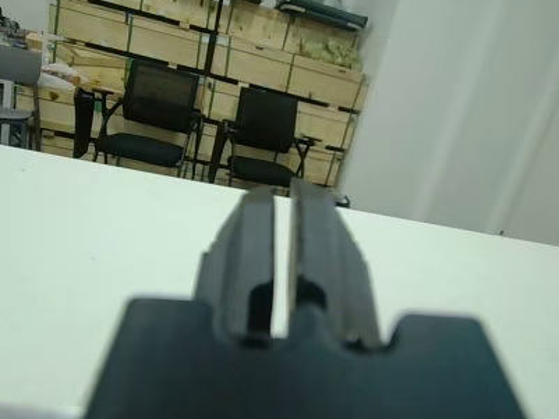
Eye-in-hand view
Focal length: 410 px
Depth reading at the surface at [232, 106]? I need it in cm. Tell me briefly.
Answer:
Roughly 296.7 centimetres from the viewpoint.
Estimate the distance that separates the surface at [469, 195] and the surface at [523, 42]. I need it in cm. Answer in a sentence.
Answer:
The distance is about 97.7 centimetres.
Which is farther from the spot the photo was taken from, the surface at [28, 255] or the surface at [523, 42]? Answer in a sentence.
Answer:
That's the surface at [523, 42].
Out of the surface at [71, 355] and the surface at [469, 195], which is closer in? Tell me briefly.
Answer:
Looks like the surface at [71, 355].
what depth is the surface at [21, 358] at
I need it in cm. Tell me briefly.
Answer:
Roughly 23.1 centimetres from the viewpoint.
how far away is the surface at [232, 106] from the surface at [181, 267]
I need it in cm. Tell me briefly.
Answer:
270.9 centimetres
